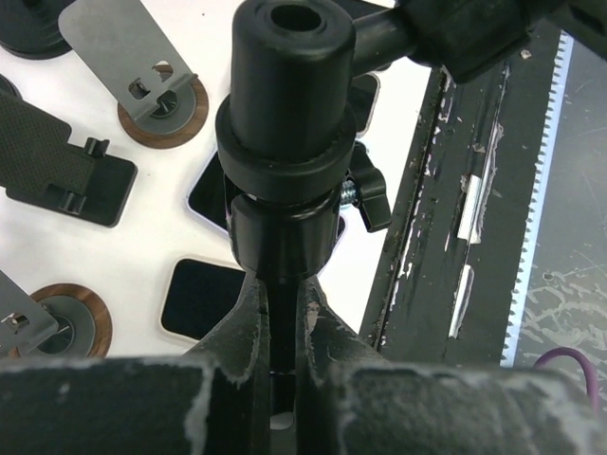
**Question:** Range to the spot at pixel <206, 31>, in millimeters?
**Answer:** It's 447 millimeters away.

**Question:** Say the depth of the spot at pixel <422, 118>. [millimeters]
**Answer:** The camera is 444 millimeters from the spot at pixel <422, 118>.

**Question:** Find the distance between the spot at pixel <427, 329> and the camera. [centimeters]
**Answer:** Close to 39.5 centimeters.

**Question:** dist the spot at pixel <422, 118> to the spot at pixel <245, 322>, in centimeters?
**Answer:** Around 40.0 centimeters, point to point.

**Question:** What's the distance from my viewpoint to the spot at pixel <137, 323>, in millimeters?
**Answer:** Around 379 millimeters.

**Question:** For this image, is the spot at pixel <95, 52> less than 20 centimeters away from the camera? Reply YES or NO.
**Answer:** NO

